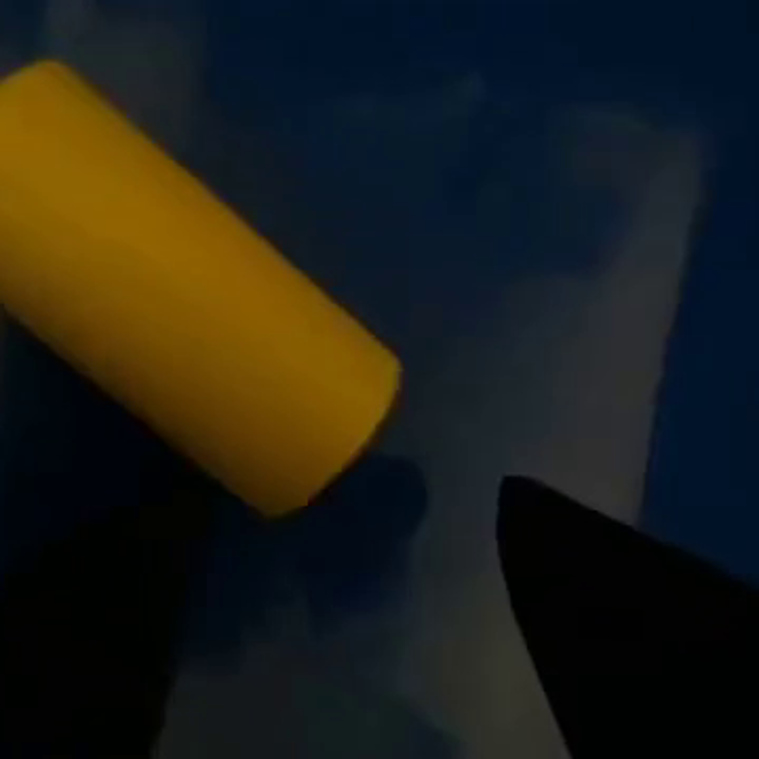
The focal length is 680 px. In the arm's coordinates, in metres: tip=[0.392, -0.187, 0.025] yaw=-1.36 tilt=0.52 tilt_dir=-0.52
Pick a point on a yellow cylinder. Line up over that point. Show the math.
Yellow cylinder: pixel (85, 230)
Going straight down, the gripper lands at: (313, 487)
Error right in the picture ≈ -0.042 m
Error up in the picture ≈ 0.036 m
Picture right, in the arm's axes = (cos(yaw), sin(yaw)) = (cos(-1.36), sin(-1.36)) = (0.209, -0.978)
Picture up, in the arm's axes = (-sin(yaw), cos(yaw)) = (0.978, 0.209)
Move = error right * picture right + error up * picture up = -0.042 * (0.209, -0.978) + 0.036 * (0.978, 0.209) = (0.026, 0.049) m
New position = tip + move = (0.392, -0.187) + (0.026, 0.049) = (0.418, -0.138) m
Length of the move = sqrt(0.026^2 + 0.049^2) = 0.055 m
Lined up already (within 0.02 m)? 0.055 >= 0.02, so no
